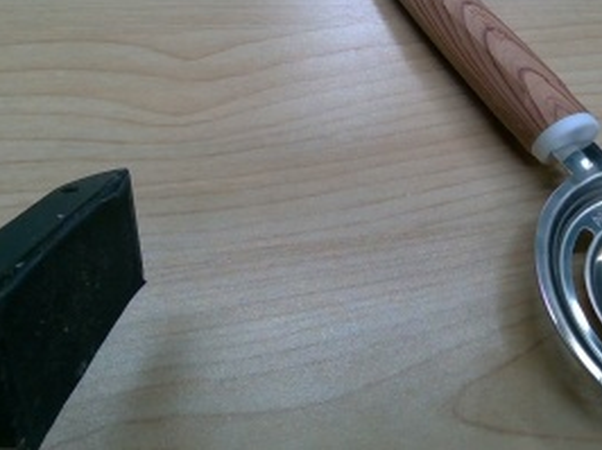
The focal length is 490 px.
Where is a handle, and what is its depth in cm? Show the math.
Location: (514, 82)
Opposite edges: (453, 62), (500, 19)
Size in the image = √((500 - 453)² + (62 - 19)²) = 64 px
Physical size ≈ 1.9 cm
Distance from the camera = focal length · physical size / size in the image = 490 · 1.9 / 64 = 14.5 cm
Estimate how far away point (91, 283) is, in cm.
7.3
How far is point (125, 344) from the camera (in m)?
0.106
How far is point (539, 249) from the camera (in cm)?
11.6
